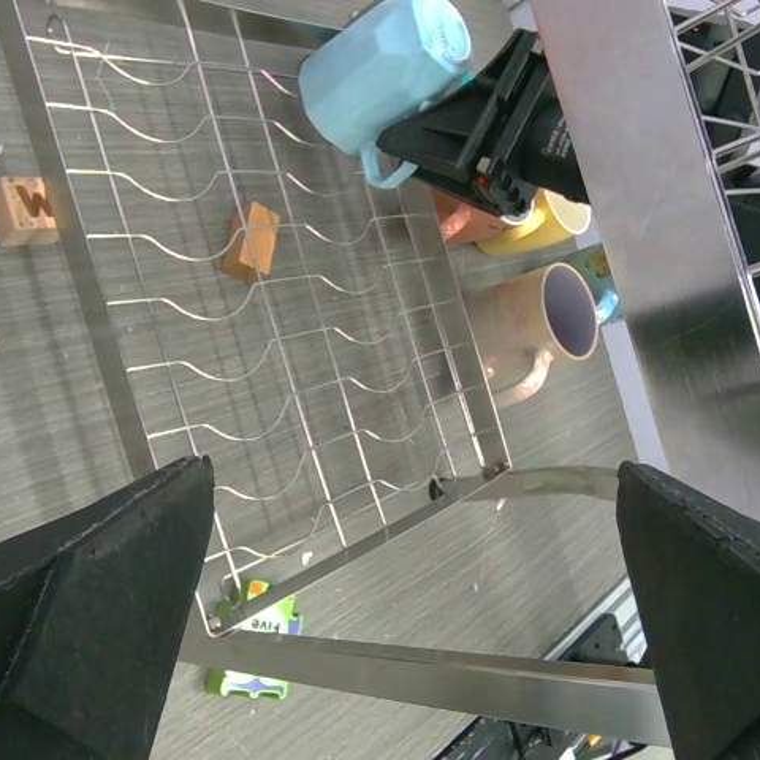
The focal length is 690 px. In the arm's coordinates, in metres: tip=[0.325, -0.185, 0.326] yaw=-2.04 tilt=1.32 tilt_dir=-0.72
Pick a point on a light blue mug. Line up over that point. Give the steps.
Light blue mug: at (388, 64)
Where the gripper would land: (5, 558)
Gap right in the image: about 0.127 m
Gap up in the image: about 0.313 m
Image right, in the arm's axes = (cos(yaw), sin(yaw)) = (cos(-2.04), sin(-2.04)) = (-0.452, -0.892)
Image up, in the arm's axes = (-sin(yaw), cos(yaw)) = (0.892, -0.452)
Move = gap right * image right + gap up * image up = 0.127 * (-0.452, -0.892) + 0.313 * (0.892, -0.452) = (0.222, -0.255) m
Target = tip + move = (0.325, -0.185) + (0.222, -0.255) = (0.547, -0.440) m
Distance to move = sqrt(0.222^2 + (-0.255)^2) = 0.338 m
Lined up before the move (within 0.02 m)? 0.338 >= 0.02, so no
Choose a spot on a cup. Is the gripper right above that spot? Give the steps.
Cup: at (534, 315)
Where the gripper would land: (5, 558)
Gap right in the image: about 0.325 m
Gap up in the image: about 0.212 m
Image right, in the arm's axes = (cos(yaw), sin(yaw)) = (cos(-2.04), sin(-2.04)) = (-0.452, -0.892)
Image up, in the arm's axes = (-sin(yaw), cos(yaw)) = (0.892, -0.452)
Move = gap right * image right + gap up * image up = 0.325 * (-0.452, -0.892) + 0.212 * (0.892, -0.452) = (0.042, -0.386) m
Target = tip + move = (0.325, -0.185) + (0.042, -0.386) = (0.367, -0.571) m
Distance to move = sqrt(0.042^2 + (-0.386)^2) = 0.388 m
Lined up (within 0.02 m)? 0.388 >= 0.02, so no
